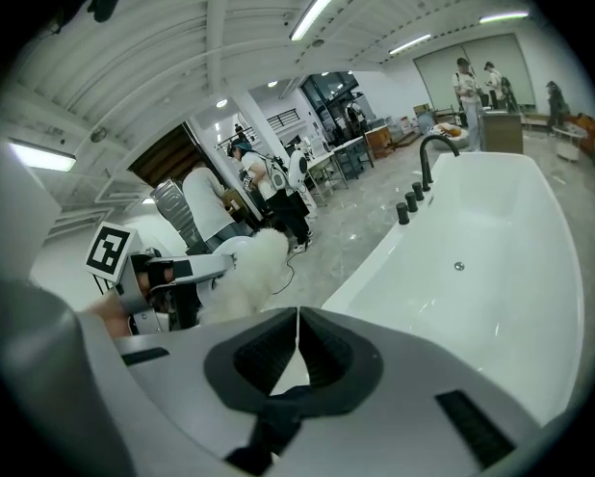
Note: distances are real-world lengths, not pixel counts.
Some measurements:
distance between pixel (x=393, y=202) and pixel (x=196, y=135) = 10.6 feet.
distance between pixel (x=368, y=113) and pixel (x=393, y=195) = 17.6 feet.
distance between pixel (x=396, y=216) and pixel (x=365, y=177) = 5.6 feet.
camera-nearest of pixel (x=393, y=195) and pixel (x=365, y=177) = Pixel (x=393, y=195).
